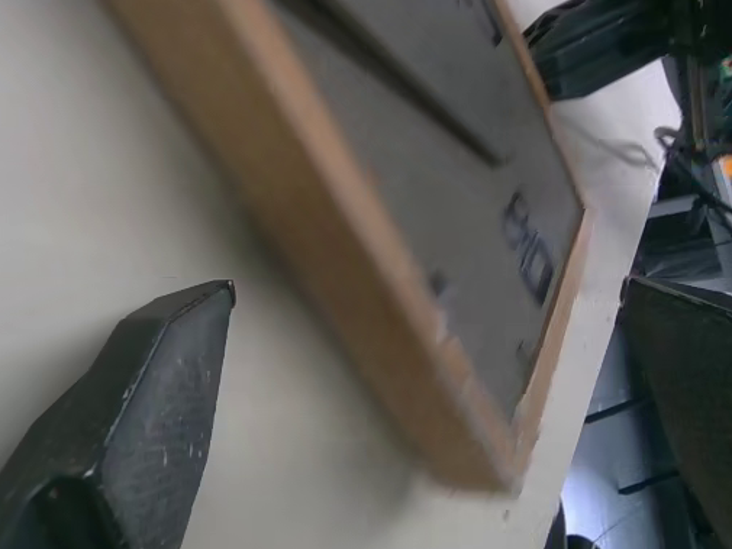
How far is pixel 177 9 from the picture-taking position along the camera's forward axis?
0.09m

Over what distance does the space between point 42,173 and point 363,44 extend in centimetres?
6.0

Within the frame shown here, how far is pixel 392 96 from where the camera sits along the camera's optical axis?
11.3cm

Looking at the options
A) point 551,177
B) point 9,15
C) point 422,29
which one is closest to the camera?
point 9,15

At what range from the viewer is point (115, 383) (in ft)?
0.21

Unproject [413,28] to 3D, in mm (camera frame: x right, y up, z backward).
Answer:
(11, 57, -129)

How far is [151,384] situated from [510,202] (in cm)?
11.7

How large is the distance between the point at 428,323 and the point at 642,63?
0.16 m

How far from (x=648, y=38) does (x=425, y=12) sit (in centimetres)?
10.7

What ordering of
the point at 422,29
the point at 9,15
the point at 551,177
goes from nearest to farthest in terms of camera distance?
the point at 9,15 → the point at 422,29 → the point at 551,177

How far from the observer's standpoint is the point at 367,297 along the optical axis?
0.10 m

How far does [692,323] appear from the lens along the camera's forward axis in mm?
81

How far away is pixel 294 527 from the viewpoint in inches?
4.07

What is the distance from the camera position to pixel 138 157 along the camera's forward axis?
0.313 ft

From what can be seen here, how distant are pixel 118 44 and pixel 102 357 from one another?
0.06 metres

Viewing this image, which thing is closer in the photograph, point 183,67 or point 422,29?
point 183,67

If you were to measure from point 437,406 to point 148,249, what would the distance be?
0.191 ft

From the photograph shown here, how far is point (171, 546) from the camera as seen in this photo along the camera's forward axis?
70 mm

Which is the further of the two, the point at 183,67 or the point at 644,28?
the point at 644,28

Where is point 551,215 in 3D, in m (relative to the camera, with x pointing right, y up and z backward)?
(0.061, 0.020, -0.187)

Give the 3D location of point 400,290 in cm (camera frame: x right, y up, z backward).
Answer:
(0.6, -0.3, -9.6)

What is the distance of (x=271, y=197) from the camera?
0.10 metres
